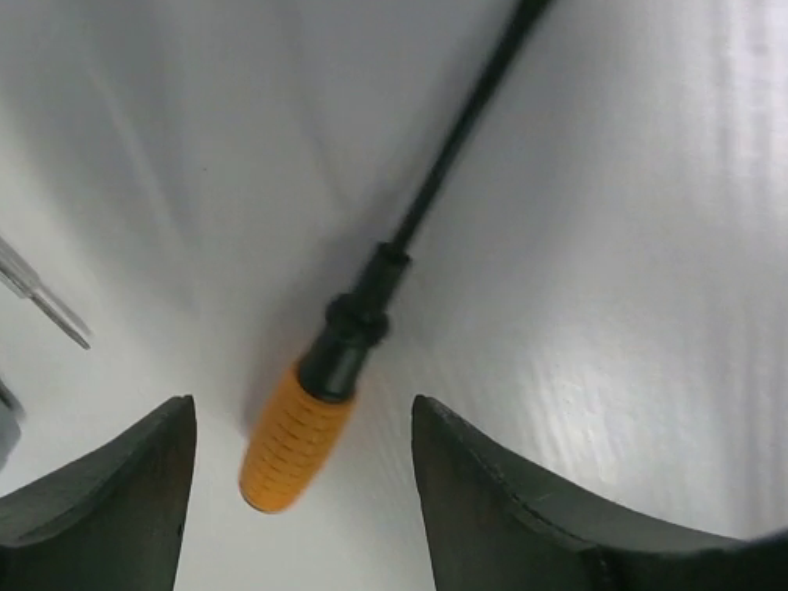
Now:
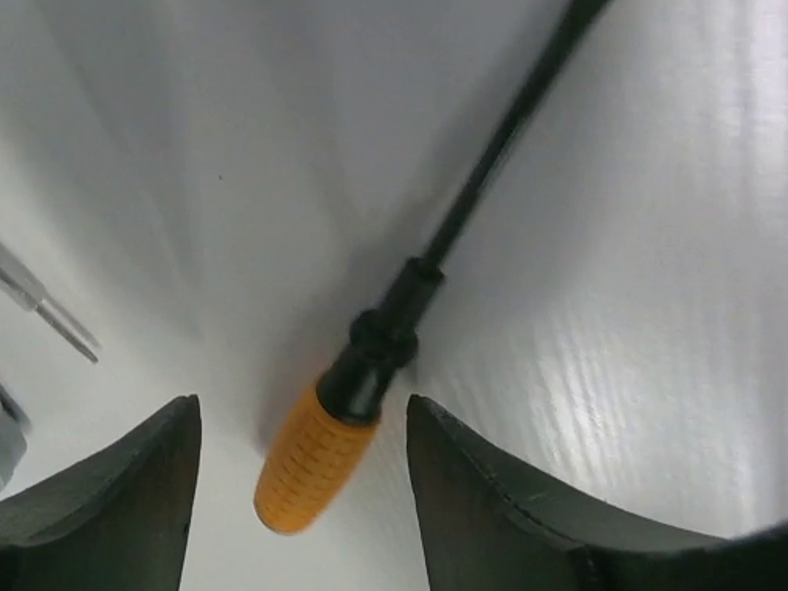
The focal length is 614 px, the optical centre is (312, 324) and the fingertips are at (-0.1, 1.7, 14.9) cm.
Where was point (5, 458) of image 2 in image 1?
[0, 444]
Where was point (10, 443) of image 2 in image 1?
[4, 429]
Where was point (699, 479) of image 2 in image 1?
[668, 467]
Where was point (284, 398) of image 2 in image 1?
[267, 380]
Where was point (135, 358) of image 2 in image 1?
[126, 343]
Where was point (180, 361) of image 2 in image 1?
[173, 341]
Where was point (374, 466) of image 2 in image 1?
[354, 444]
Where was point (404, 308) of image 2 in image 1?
[373, 290]
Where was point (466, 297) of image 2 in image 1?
[436, 281]
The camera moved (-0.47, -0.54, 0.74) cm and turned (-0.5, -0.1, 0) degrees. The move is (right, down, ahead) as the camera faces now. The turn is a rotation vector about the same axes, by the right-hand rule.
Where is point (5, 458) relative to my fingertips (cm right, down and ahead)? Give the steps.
Same point in image 1: (0, 444)
Lens distortion: small
With the camera's turn undone = (0, 444) rotated by (0.5, 0.1, 0) degrees = (2, 438)
Parallax in y = 438 − 458 = -20 px
Pixels from centre = 438 − 324 = 114 px
Depth = (focal length × move down − pixels from centre × move ahead) ÷ parallax = (614 × (-0.54) − 114 × 0.74) ÷ (-20) = (-331.56 − 84.36) ÷ (-20) = -415.92 ÷ (-20) = 20.8 cm
Right of the camera ≈ -10.6 cm
Down from the camera ≈ 4.7 cm
From the fingertips = (right, down, depth) − fingertips = (-10.6, 4.7, 20.8) − (-0.1, 1.7, 14.9) = (-10.5, 3.0, 5.9) cm
Between the fingers? no
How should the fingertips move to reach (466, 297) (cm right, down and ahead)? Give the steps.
Same point in image 1: (436, 281)
Lens distortion: small
With the camera's turn undone = (436, 281) rotated by (0.5, 0.1, 0) degrees = (437, 276)
Parallax in x = 437 − 466 = -29 px
Pixels from centre = 437 − 312 = 125 px
Depth = (focal length × move right − pixels from centre × move ahead) ÷ parallax = (614 × (-0.47) − 125 × 0.74) ÷ (-29) = (-288.58 − 92.5) ÷ (-29) = -381.08 ÷ (-29) = 13.1 cm
Right of the camera = (x − centre x) × depth ÷ focal length = (466 − 312) × 13.1 ÷ 614 = 3.3 cm
Down from the camera = (y − centre y) × depth ÷ focal length = (297 − 324) × 13.1 ÷ 614 = -0.6 cm
From the fingertips = (right, down, depth) − fingertips = (3.3, -0.6, 13.1) − (-0.1, 1.7, 14.9) = (3.4, -2.3, -1.8) cm
Between the fingers? no
